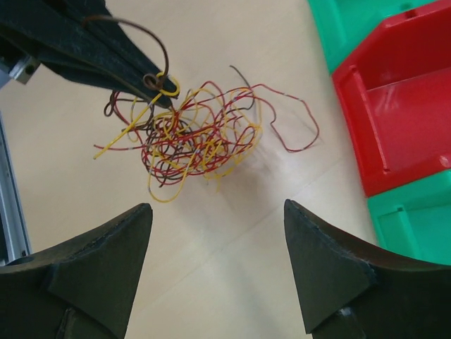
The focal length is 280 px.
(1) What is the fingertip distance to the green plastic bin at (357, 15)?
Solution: 28.2 centimeters
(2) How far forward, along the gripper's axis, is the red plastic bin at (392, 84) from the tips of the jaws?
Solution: 15.1 centimeters
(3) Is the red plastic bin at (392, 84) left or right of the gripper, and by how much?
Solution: Right: 16.4 centimeters
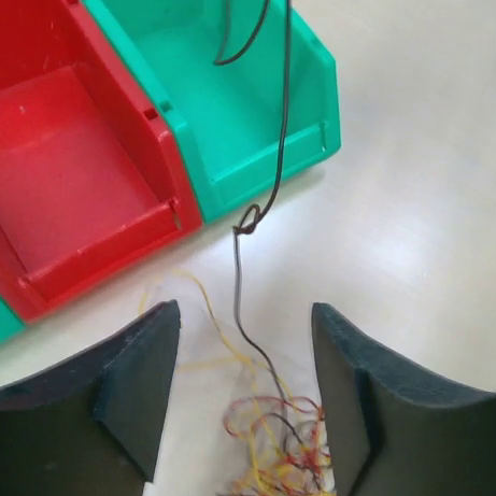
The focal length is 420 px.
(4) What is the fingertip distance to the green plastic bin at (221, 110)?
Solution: 23.1 centimeters
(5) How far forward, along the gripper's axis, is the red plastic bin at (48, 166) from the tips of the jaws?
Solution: 15.6 centimeters
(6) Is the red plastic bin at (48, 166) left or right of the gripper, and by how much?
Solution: Left: 14.2 centimeters
